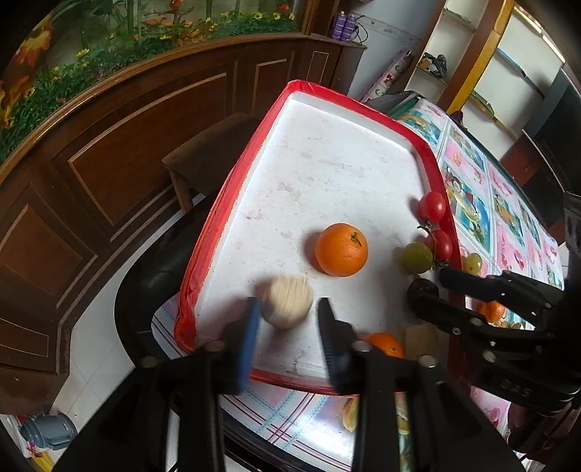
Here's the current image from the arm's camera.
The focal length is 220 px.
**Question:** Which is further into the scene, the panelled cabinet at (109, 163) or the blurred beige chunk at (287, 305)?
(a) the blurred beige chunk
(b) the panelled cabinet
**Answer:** (b)

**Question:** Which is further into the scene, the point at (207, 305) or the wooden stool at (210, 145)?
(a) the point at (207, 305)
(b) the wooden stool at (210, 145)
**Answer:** (b)

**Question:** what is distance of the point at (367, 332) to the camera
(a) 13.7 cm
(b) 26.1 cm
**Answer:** (a)

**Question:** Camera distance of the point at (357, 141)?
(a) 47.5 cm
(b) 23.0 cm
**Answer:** (b)

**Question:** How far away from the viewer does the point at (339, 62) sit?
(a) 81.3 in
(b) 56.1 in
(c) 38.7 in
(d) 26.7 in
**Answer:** (c)

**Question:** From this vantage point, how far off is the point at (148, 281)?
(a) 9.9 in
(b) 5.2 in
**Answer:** (b)

